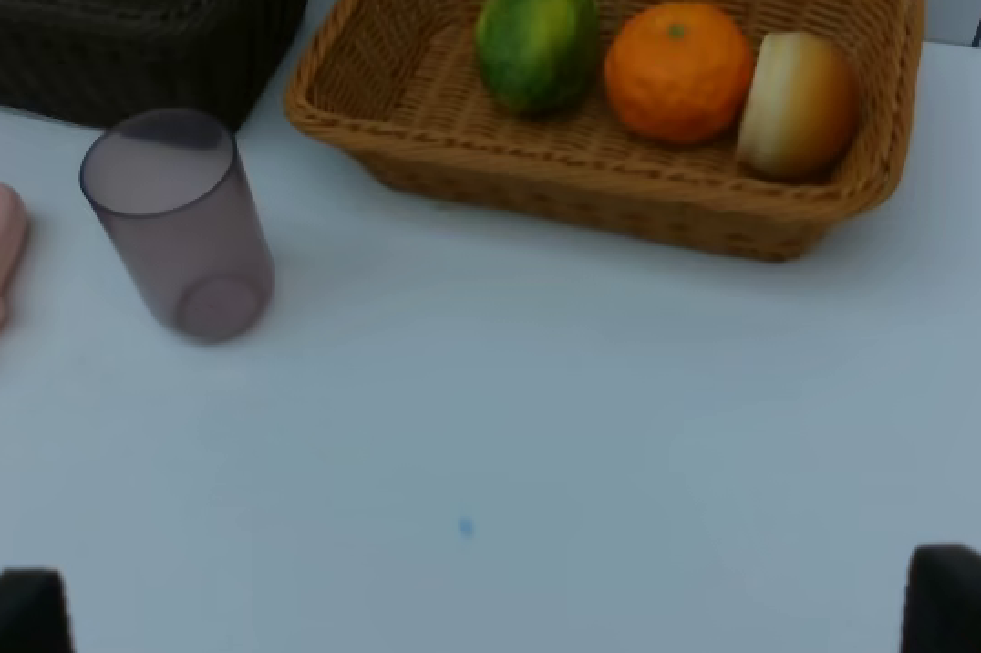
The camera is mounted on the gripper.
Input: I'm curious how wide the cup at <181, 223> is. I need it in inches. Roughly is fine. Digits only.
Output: 2
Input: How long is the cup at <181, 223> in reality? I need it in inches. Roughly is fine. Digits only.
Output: 4
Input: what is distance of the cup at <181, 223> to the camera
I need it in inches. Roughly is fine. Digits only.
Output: 17
